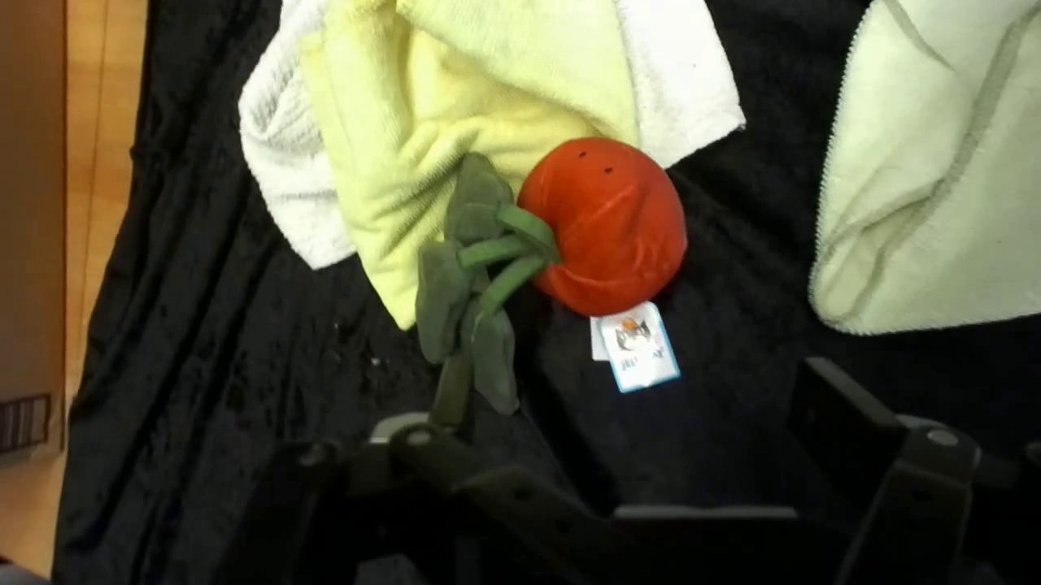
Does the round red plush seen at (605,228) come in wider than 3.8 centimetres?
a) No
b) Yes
b
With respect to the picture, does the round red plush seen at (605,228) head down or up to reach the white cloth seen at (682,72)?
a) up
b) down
a
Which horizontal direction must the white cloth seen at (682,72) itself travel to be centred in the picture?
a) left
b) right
a
